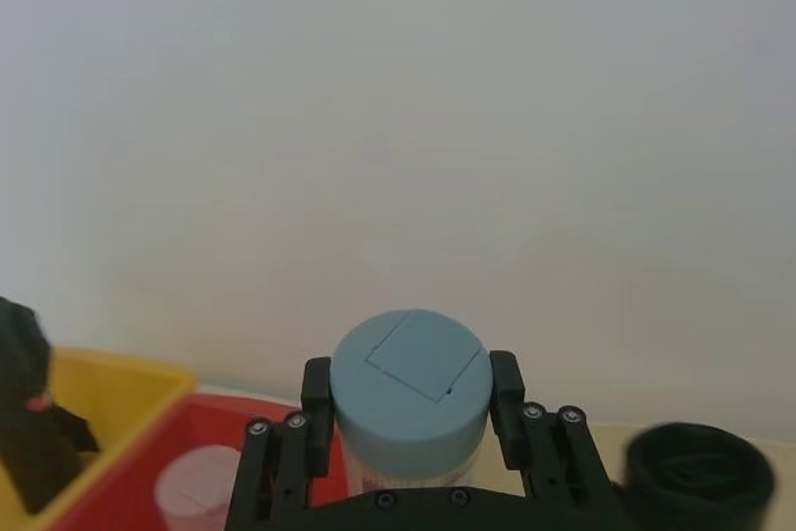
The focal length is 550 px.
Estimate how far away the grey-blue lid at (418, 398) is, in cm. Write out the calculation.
True size ≈ 4.3 cm
Edges: (336, 405), (490, 392)
Apparent size = sqrt((490 - 336)^2 + (405 - 392)^2) = 155 px
Depth = focal length * true size / apparent size = 550 * 4.3 / 155 = 15.3 cm
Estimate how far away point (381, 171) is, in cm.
37.1
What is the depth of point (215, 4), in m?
0.346
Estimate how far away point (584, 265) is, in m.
0.354
